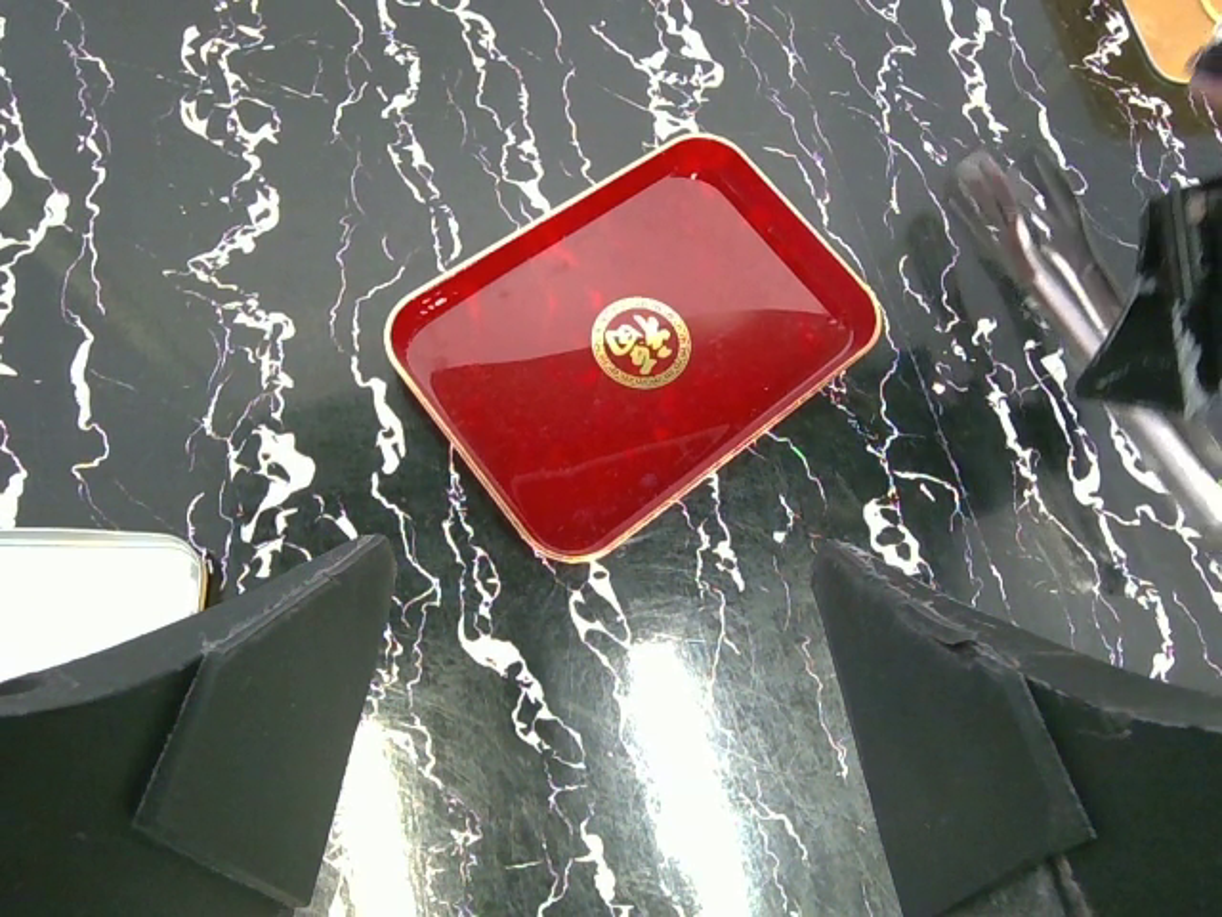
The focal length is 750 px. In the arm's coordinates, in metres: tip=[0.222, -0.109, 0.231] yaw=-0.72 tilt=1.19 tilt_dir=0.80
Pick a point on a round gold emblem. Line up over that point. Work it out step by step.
Round gold emblem: at (638, 339)
Where the gripper would land: (551, 650)
Gap right in the image ≈ 0.042 m
Gap up in the image ≈ 0.169 m
Image right, in the arm's axes = (cos(yaw), sin(yaw)) = (cos(-0.72), sin(-0.72)) = (0.752, -0.659)
Image up, in the arm's axes = (-sin(yaw), cos(yaw)) = (0.659, 0.752)
Move = gap right × image right + gap up × image up = 0.042 × (0.752, -0.659) + 0.169 × (0.659, 0.752) = (0.143, 0.099) m
Target = tip + move = (0.222, -0.109) + (0.143, 0.099) = (0.365, -0.010) m
Distance to move = √(0.143² + 0.099²) = 0.174 m
Already lined up (within 0.02 m)? 0.174 ≥ 0.02, so no
